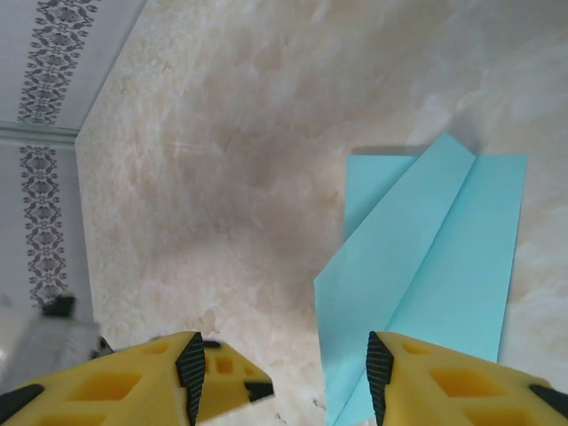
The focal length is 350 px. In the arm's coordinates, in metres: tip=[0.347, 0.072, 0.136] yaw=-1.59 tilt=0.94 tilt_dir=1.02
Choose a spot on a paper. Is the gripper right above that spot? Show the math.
Paper: pixel (421, 268)
Going straight down, the gripper lands at: (473, 281)
Offset right in the picture: about -0.028 m
Offset up in the picture: about 0.003 m
Picture right, in the arm's axes = (cos(yaw), sin(yaw)) = (cos(-1.59), sin(-1.59)) = (-0.019, -1.000)
Picture up, in the arm's axes = (-sin(yaw), cos(yaw)) = (1.000, -0.019)
Move = offset right * picture right + offset up * picture up = -0.028 * (-0.019, -1.000) + 0.003 * (1.000, -0.019) = (0.004, 0.028) m
Target = tip + move = (0.347, 0.072) + (0.004, 0.028) = (0.351, 0.100) m
Length of the move = sqrt(0.004^2 + 0.028^2) = 0.028 m
Lined up (within 0.02 m)? 0.028 >= 0.02, so no
